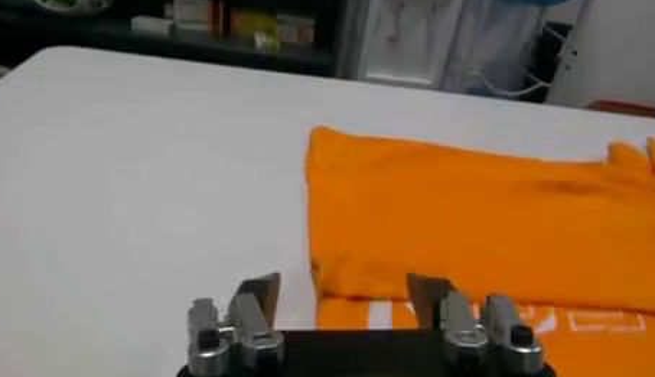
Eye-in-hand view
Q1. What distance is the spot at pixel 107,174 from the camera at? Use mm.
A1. 378 mm

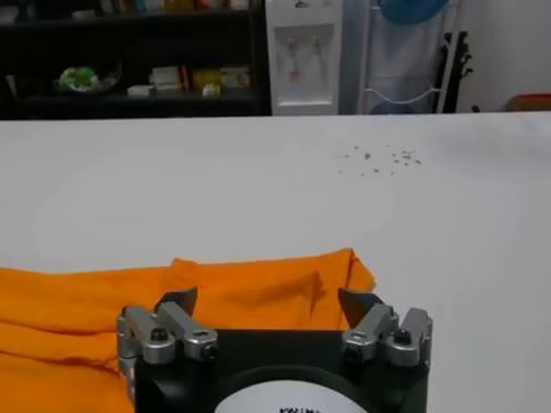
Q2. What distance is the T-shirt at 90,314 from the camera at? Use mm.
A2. 331 mm

